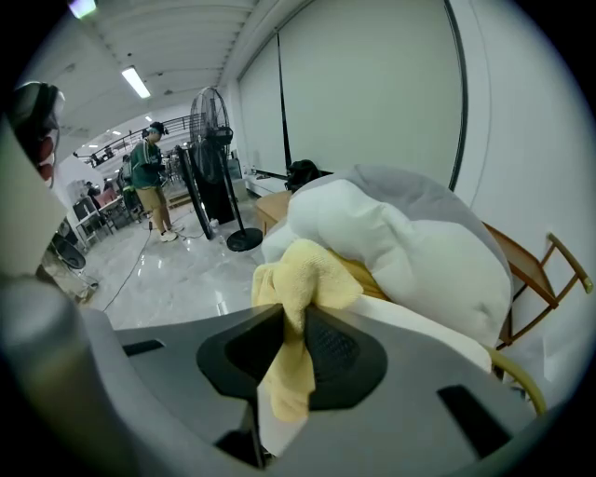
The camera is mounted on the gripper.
Judge whether pixel 316,306 lies more than 0.06 m away from the camera. True or false?
True.
Judge whether pixel 219,274 lies more than 0.51 m away from the camera. True or false?
True.
Judge whether pixel 248,220 lies more than 3 m away from the camera. True or false?
False.
Judge whether pixel 357,224 lies more than 0.4 m away from the camera. True or false?
False.
